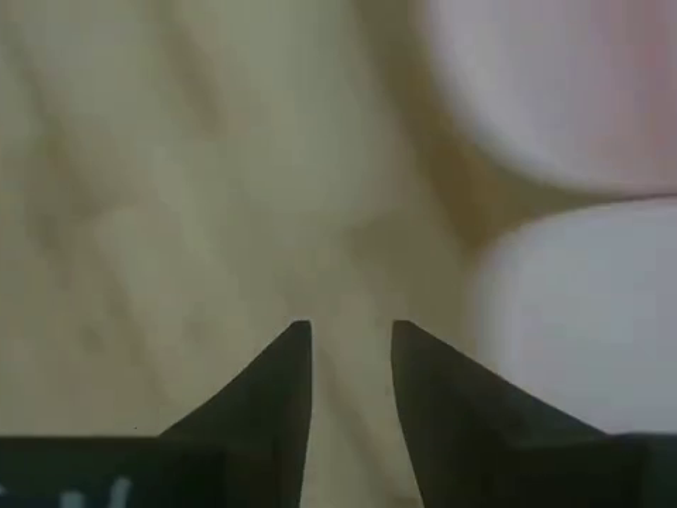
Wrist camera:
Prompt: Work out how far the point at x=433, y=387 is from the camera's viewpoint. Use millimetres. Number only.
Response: 80

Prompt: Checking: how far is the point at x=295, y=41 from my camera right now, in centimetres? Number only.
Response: 30.9

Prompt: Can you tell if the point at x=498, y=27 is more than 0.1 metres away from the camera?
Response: Yes

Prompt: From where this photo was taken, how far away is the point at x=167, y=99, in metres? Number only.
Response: 0.324

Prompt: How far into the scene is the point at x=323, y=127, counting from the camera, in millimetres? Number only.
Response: 314

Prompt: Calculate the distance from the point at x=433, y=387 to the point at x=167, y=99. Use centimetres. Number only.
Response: 31.2

